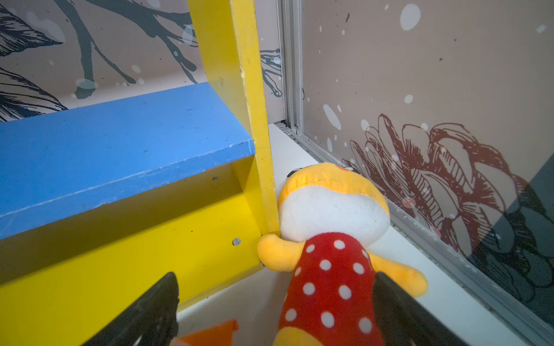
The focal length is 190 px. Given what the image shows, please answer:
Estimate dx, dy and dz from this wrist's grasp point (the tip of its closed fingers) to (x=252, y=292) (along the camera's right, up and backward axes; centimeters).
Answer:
(-2.2, -6.3, -9.8)

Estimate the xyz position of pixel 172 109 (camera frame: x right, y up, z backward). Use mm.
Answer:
(-104, 56, -195)

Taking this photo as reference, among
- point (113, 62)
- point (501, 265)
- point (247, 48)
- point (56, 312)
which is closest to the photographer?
point (247, 48)

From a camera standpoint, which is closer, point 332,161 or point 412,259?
point 412,259

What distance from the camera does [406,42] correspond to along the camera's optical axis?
22.8 cm

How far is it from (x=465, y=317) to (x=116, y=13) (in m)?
0.588

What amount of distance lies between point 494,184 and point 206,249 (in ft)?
1.022

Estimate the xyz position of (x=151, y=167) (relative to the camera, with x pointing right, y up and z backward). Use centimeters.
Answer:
(-7.5, 0.1, -11.7)

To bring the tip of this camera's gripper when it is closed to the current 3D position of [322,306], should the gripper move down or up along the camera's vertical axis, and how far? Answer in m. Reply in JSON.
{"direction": "down", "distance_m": 0.033}

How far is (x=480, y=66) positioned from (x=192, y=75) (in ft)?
1.463

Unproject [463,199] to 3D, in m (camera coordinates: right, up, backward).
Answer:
(0.220, -0.033, -0.228)

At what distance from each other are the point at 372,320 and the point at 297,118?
45.6cm

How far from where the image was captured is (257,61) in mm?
108

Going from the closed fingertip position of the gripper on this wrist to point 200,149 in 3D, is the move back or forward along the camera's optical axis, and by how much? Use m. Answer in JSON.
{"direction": "forward", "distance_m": 0.034}

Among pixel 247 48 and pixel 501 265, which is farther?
pixel 501 265

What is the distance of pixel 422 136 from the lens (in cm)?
24.7

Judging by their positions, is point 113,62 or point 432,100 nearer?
point 432,100

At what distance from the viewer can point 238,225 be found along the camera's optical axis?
24.5 centimetres

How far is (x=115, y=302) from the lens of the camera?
18.8 centimetres

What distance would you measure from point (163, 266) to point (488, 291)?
365 millimetres

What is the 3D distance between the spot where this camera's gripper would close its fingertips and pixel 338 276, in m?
0.066

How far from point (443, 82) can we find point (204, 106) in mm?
253

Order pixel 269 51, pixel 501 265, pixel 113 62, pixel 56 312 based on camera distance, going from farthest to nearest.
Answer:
pixel 269 51, pixel 113 62, pixel 501 265, pixel 56 312

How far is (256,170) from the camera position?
0.150 metres

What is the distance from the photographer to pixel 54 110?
13.99 inches

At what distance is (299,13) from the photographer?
395mm

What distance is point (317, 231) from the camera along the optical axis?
0.169 m
